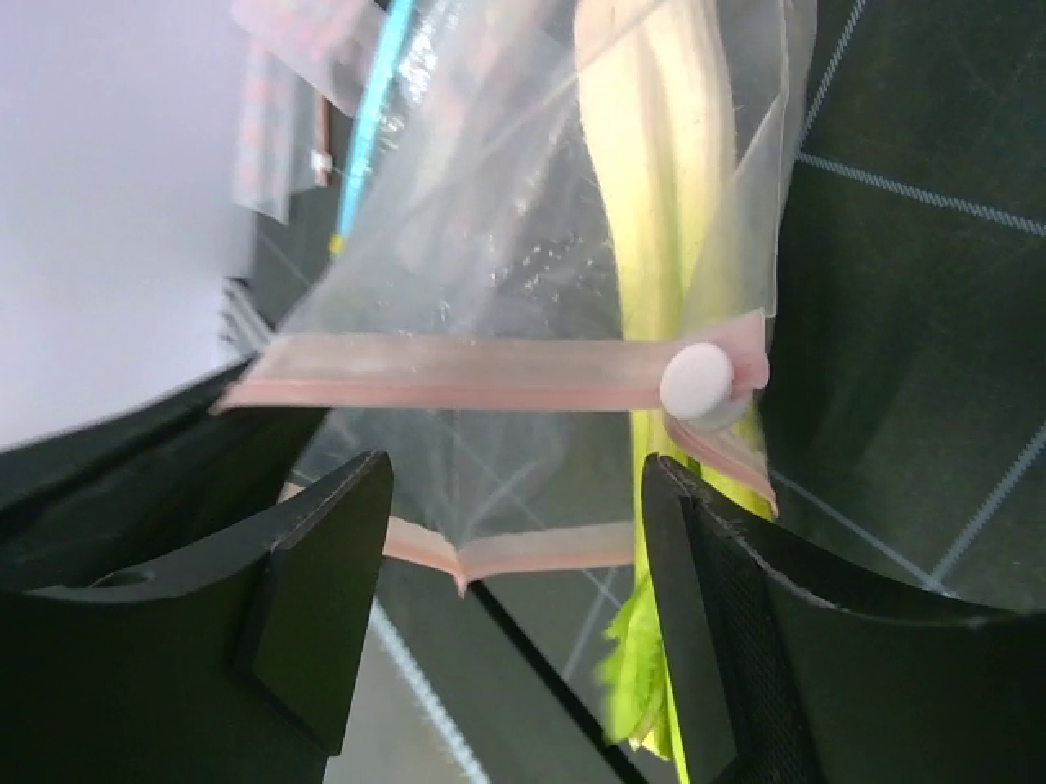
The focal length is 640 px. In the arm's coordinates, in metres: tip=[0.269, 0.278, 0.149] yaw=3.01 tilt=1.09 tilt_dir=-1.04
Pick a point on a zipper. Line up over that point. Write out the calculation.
Zipper: at (492, 373)
Spot straight below the gripper: (795, 418)
Gap right in the picture ~ 0.009 m, ignoring height (the point only appears left of the landing spot because of the viewpoint)
Gap up in the picture ~ 0.023 m
Picture right, in the arm's axes = (cos(yaw), sin(yaw)) = (cos(3.01), sin(3.01)) = (-0.991, 0.131)
Picture up, in the arm's axes = (-sin(yaw), cos(yaw)) = (-0.131, -0.991)
Move = gap right * picture right + gap up * picture up = 0.009 * (-0.991, 0.131) + 0.023 * (-0.131, -0.991) = (-0.012, -0.022) m
Goal = tip + move = (0.269, 0.278) + (-0.012, -0.022) = (0.257, 0.256) m
Distance to move = sqrt((-0.012)**2 + (-0.022)**2) = 0.025 m
Lined up to begin with (within 0.02 m)? 0.025 >= 0.02, so no
